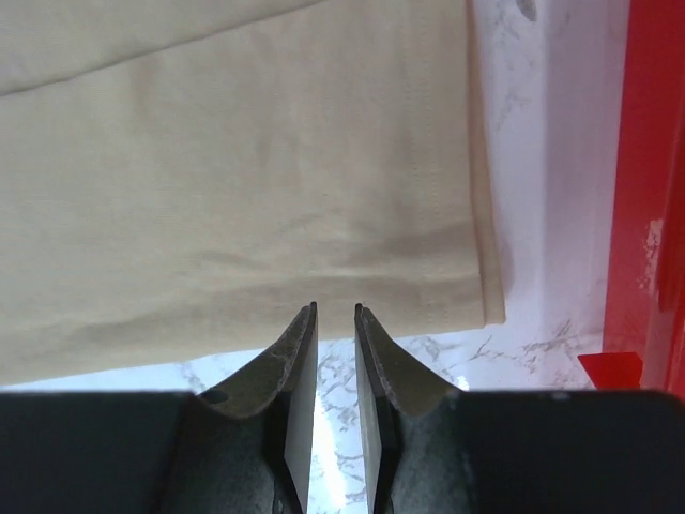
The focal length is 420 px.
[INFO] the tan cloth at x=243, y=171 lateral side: Left.
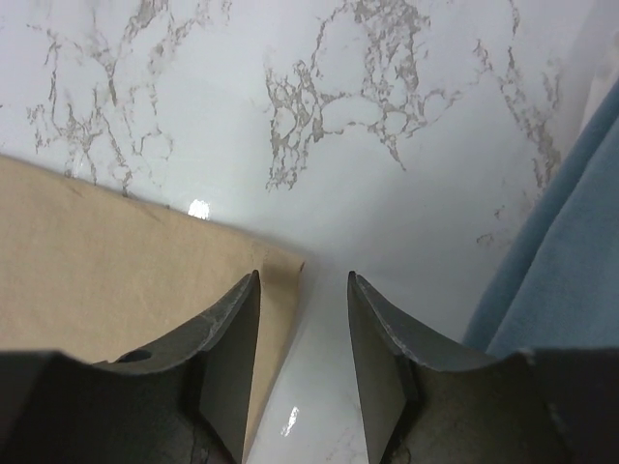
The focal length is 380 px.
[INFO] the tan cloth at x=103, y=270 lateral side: Left.
